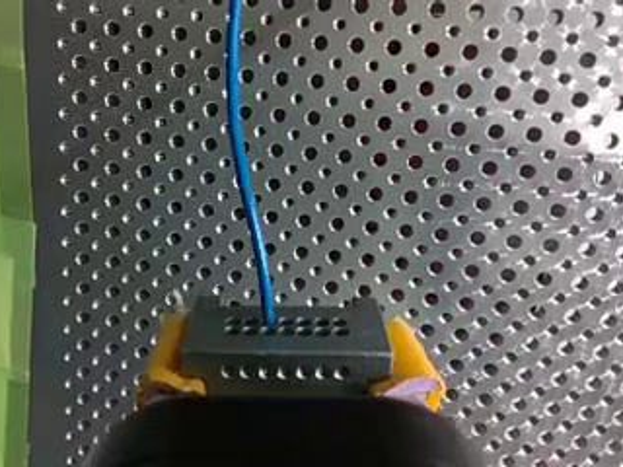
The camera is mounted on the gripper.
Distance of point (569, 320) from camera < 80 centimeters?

yep

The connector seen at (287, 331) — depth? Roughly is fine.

Around 12 centimeters.

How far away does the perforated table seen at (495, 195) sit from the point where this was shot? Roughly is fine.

34 centimeters.

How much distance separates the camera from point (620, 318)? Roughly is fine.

That's 35 centimeters.

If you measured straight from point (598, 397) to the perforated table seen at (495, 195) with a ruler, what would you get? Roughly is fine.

The distance is about 14 centimeters.

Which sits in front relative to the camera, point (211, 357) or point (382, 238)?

point (211, 357)

